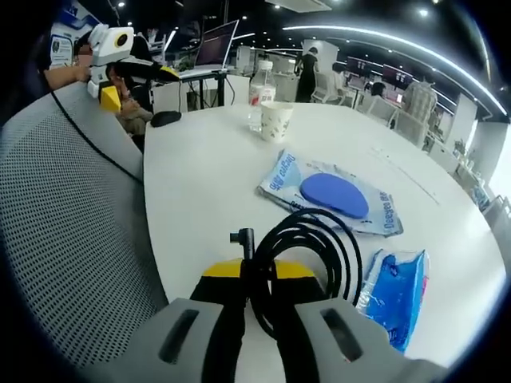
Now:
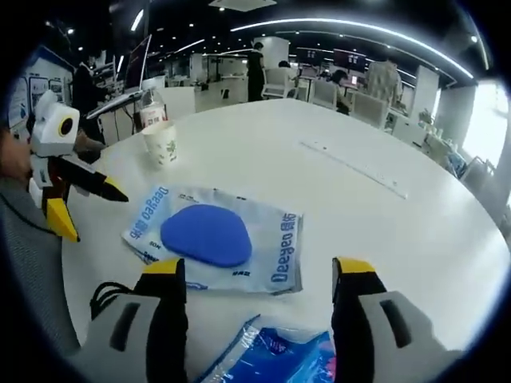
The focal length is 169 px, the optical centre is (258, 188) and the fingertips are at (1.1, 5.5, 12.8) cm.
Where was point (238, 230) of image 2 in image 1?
[358, 195]
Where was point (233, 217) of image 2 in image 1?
[352, 186]
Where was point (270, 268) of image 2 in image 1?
[381, 220]
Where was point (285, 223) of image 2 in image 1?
[382, 197]
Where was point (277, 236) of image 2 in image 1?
[380, 203]
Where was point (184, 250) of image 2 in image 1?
[323, 202]
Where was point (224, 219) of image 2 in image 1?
[347, 186]
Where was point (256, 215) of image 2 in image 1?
[364, 188]
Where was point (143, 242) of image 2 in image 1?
[286, 193]
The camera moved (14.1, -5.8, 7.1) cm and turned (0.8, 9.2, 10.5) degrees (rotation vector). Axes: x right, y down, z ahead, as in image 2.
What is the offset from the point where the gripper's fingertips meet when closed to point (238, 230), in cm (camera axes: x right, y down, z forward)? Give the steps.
Match in image 1: (358, 195)
Lens distortion: too large to triangulate
Depth by eye ~ 18.4 cm
Right of the camera = (x - centre x) * depth / focal length = (238 - 258) * 18.4 / 169 = -2.2 cm
Down from the camera = (y - centre y) * depth / focal length = (230 - 188) * 18.4 / 169 = 4.6 cm
From the fingertips = (right, down, depth) - fingertips = (-2.2, 4.6, 18.4) - (1.1, 5.5, 12.8) = (-3.3, -0.9, 5.6) cm
Between the fingers? no
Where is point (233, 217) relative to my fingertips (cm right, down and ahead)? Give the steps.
Match in image 1: (352, 186)
Lens distortion: too large to triangulate
Depth by eye ~ 19.8 cm
Right of the camera = (x - centre x) * depth / focal length = (233 - 258) * 19.8 / 169 = -2.9 cm
Down from the camera = (y - centre y) * depth / focal length = (217 - 188) * 19.8 / 169 = 3.4 cm
From the fingertips = (right, down, depth) - fingertips = (-2.9, 3.4, 19.8) - (1.1, 5.5, 12.8) = (-4.0, -2.1, 7.0) cm
Between the fingers? no
